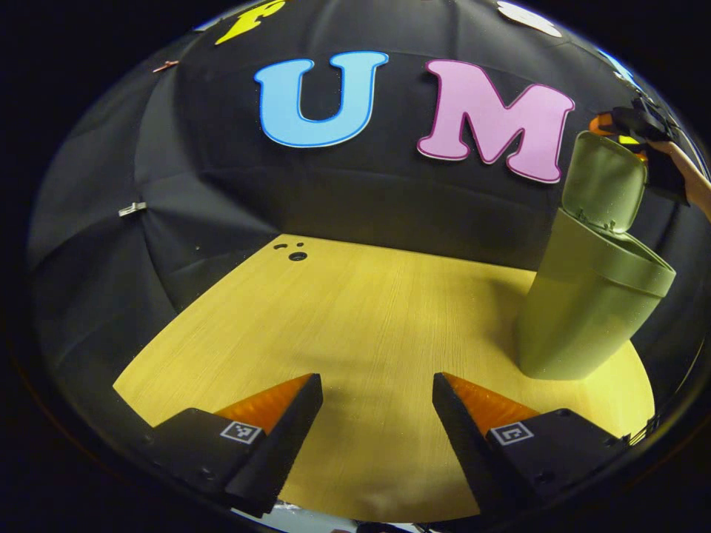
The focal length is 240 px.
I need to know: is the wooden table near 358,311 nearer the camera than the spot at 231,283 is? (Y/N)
Y

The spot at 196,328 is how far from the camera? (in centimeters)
39.4 cm

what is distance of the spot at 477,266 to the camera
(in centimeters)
65.3 cm

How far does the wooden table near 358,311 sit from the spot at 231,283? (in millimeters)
339 mm

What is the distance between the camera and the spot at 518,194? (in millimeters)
442 mm

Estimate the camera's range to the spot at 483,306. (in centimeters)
48.2 cm

